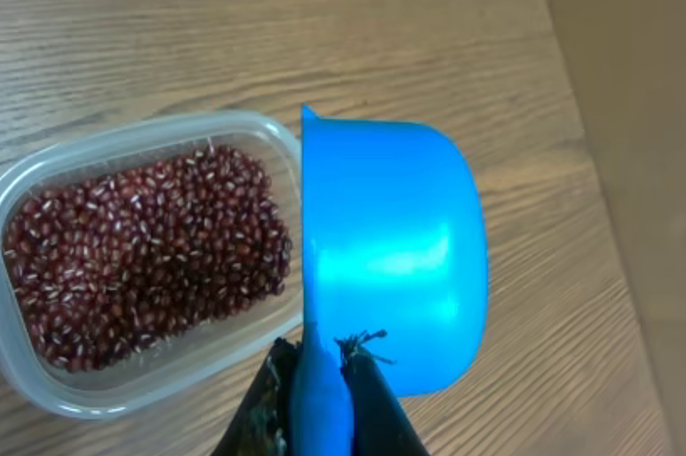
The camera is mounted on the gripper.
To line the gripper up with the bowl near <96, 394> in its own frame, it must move 11 cm down.
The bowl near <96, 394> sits 22 cm from the camera.
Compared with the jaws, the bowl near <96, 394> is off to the left.
